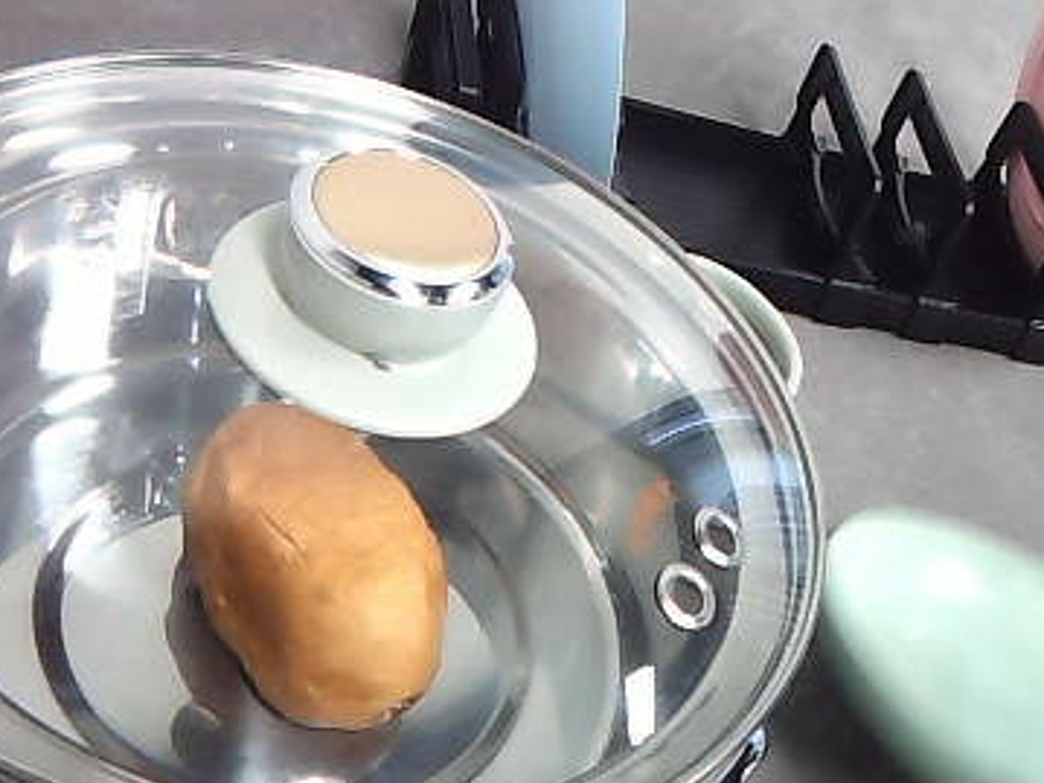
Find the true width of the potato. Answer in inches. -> 3.4
